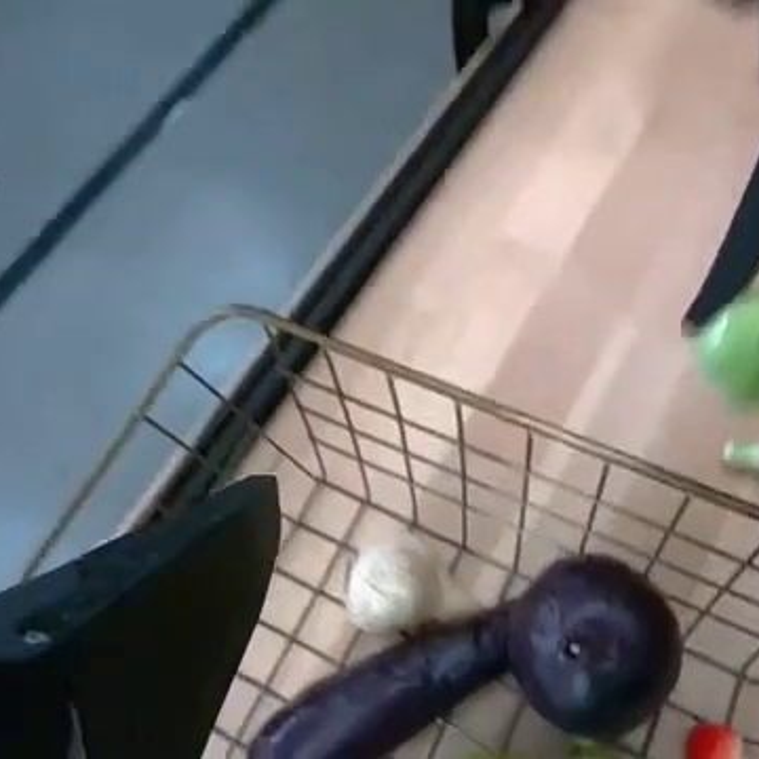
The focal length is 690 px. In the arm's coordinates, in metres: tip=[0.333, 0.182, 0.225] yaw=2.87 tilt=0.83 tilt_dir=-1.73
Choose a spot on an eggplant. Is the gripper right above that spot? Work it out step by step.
Eggplant: at (361, 713)
Where the gripper would land: (553, 636)
Offset right in the image ≈ -0.081 m
Offset up in the image ≈ -0.026 m
Image right, in the arm's axes = (cos(yaw), sin(yaw)) = (cos(2.87), sin(2.87)) = (-0.963, 0.268)
Image up, in the arm's axes = (-sin(yaw), cos(yaw)) = (-0.268, -0.963)
Move = offset right × image right + offset up × image up = -0.081 × (-0.963, 0.268) + (-0.026) × (-0.268, -0.963) = (0.085, 0.003) m
New position = tip + move = (0.333, 0.182) + (0.085, 0.003) = (0.418, 0.185) m
Length of the move = √(0.085² + 0.003²) = 0.085 m
Lined up (within 0.02 m)? 0.085 ≥ 0.02, so no
